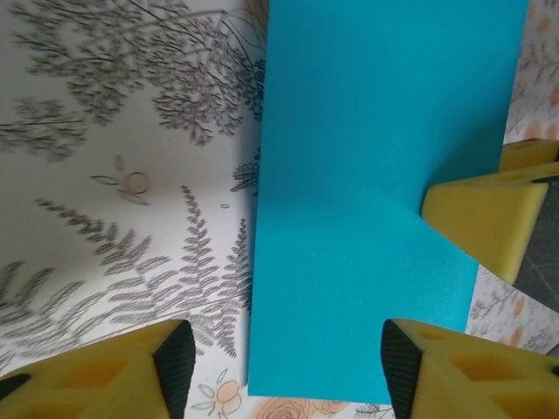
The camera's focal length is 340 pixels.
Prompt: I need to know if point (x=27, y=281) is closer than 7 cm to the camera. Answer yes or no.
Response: no

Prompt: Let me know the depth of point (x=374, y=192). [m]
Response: About 0.135 m from the camera.

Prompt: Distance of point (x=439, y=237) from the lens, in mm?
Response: About 141 mm.

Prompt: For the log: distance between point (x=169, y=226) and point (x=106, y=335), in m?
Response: Straight line: 0.043 m.

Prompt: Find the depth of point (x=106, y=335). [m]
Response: It's roughly 0.117 m from the lens.

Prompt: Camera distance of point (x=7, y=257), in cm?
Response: Somewhere near 9.7 cm.

